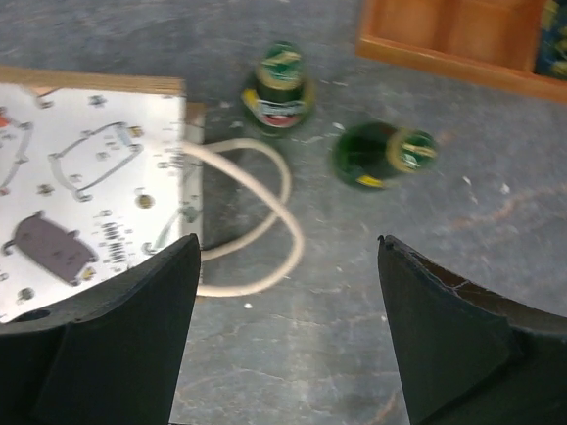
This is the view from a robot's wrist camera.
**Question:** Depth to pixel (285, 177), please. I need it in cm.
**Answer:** It's 41.6 centimeters away.

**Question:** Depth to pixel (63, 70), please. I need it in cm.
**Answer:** It's 40.5 centimeters away.

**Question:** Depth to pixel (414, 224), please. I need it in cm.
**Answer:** It's 43.4 centimeters away.

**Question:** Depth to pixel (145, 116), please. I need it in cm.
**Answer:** It's 29.7 centimeters away.

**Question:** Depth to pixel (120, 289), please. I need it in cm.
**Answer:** It's 9.3 centimeters away.

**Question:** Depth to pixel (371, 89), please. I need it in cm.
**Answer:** It's 41.7 centimeters away.

